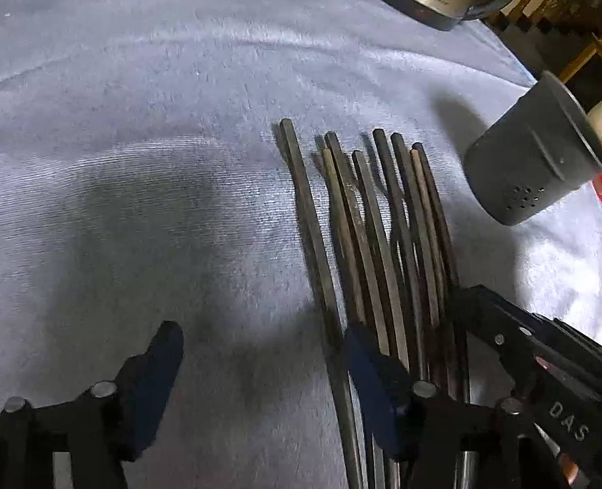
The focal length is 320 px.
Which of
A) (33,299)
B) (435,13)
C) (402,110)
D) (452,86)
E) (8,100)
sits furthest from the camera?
(435,13)

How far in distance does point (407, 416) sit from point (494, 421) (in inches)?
1.02

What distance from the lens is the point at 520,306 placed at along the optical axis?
0.643 ft

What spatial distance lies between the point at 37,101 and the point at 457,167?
30.1cm

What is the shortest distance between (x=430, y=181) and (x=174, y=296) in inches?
6.30

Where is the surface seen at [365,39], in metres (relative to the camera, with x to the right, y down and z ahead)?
(0.067, -0.190, 0.250)

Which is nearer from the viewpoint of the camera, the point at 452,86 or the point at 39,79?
the point at 39,79

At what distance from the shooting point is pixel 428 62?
27.0 centimetres

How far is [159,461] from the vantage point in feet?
0.343

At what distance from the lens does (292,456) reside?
123 mm

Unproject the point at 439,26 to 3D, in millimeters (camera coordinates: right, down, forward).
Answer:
(195, -286, 322)

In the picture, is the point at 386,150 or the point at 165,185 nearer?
the point at 165,185

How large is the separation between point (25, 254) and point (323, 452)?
0.570 ft

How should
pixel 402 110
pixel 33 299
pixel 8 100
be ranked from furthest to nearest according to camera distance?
pixel 402 110, pixel 8 100, pixel 33 299

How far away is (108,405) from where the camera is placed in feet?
0.203

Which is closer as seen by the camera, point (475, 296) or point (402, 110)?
point (475, 296)

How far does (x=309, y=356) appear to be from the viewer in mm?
141

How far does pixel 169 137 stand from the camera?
0.508ft

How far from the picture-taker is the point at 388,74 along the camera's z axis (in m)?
0.237

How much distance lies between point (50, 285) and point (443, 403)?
0.161 m

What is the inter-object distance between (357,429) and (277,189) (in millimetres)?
128

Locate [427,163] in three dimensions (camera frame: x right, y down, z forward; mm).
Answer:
(82, -51, 189)

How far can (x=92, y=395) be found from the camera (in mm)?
64
